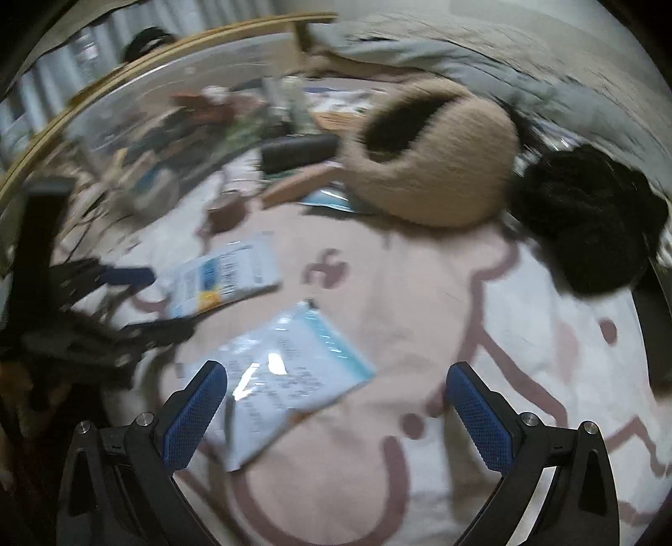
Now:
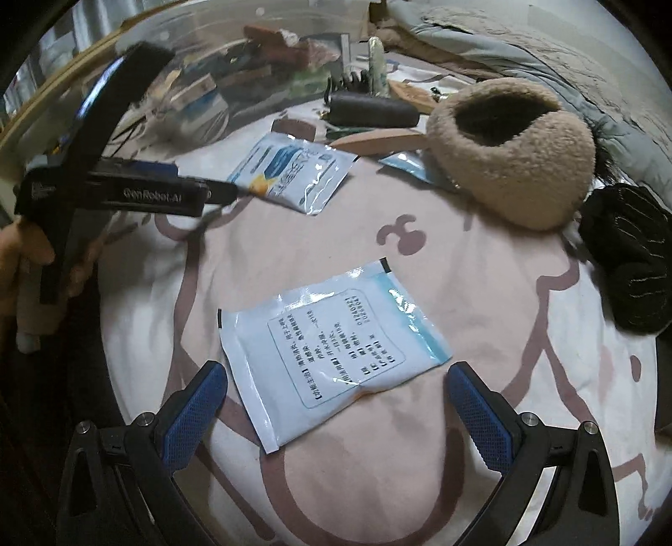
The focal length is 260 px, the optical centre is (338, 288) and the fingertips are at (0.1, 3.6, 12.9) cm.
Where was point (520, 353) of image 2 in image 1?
[450, 357]
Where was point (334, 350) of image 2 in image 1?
[270, 384]
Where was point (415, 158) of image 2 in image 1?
[334, 191]
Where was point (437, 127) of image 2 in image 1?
[344, 157]
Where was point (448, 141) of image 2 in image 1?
[353, 168]
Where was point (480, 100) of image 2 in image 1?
[382, 117]
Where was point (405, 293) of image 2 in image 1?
[329, 324]
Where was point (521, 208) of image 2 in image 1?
[437, 210]
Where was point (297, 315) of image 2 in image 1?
[238, 359]
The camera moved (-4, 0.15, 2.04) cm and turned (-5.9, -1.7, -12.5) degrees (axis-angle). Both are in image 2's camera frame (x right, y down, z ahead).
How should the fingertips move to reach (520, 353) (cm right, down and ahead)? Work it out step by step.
Same point in image 1: (450, 357)
Lens distortion: too large to triangulate
Depth by eye ≈ 11.4 cm
Right of the camera ≈ 10.0 cm
Down from the camera ≈ 3.6 cm
Offset = (right, down, depth) - fingertips = (10.0, 3.6, 11.4) - (0.1, 3.6, 12.9) = (9.9, 0.0, -1.5) cm
Between the fingers? no
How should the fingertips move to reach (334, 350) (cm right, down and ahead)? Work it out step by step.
Same point in image 1: (270, 384)
Lens distortion: too large to triangulate
Depth by eye ≈ 11.9 cm
Right of the camera = (x - centre x) × depth / focal length = (334 - 338) × 11.9 / 260 = -0.2 cm
Down from the camera = (y - centre y) × depth / focal length = (350 - 288) × 11.9 / 260 = 2.8 cm
Offset = (right, down, depth) - fingertips = (-0.2, 2.8, 11.9) - (0.1, 3.6, 12.9) = (-0.3, -0.8, -1.0) cm
Between the fingers? yes
